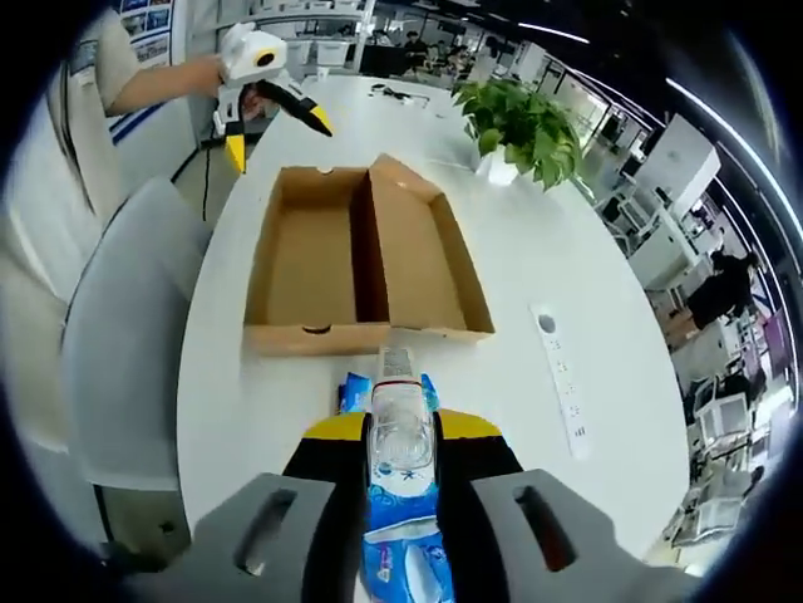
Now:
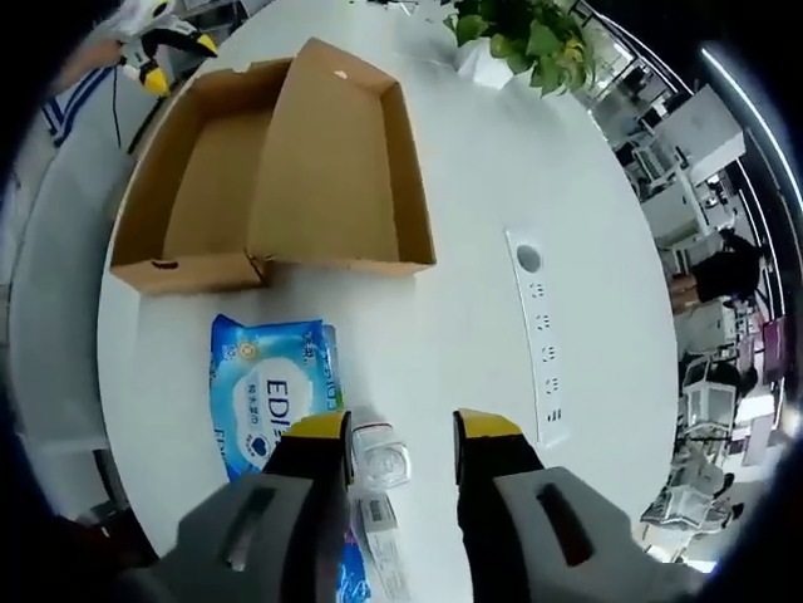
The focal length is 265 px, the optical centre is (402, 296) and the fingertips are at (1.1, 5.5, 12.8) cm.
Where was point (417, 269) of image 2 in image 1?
[483, 337]
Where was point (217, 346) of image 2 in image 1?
[350, 394]
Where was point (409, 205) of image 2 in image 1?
[468, 288]
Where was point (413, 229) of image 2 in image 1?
[474, 306]
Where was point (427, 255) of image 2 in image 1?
[488, 326]
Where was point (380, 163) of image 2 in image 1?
[440, 258]
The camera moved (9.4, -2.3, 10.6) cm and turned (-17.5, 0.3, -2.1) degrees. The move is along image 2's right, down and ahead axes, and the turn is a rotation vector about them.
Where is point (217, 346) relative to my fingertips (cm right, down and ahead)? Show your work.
Same point in image 1: (350, 394)
Lens distortion: too large to triangulate
Estimated depth ≈ 17.9 cm
Right of the camera ≈ -15.4 cm
Down from the camera ≈ 4.1 cm
From the fingertips = (right, down, depth) − fingertips = (-15.4, 4.1, 17.9) − (1.1, 5.5, 12.8) = (-16.5, -1.4, 5.1) cm
Between the fingers? no
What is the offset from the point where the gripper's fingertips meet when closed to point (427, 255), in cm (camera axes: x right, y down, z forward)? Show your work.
Same point in image 1: (488, 326)
Lens distortion: too large to triangulate
Estimated depth ≈ 24.1 cm
Right of the camera = (x − centre x) × depth / focal length = (427 − 402) × 24.1 / 265 = 2.3 cm
Down from the camera = (y − centre y) × depth / focal length = (255 − 296) × 24.1 / 265 = -3.7 cm
From the fingertips = (right, down, depth) − fingertips = (2.3, -3.7, 24.1) − (1.1, 5.5, 12.8) = (1.2, -9.2, 11.3) cm
Between the fingers? no
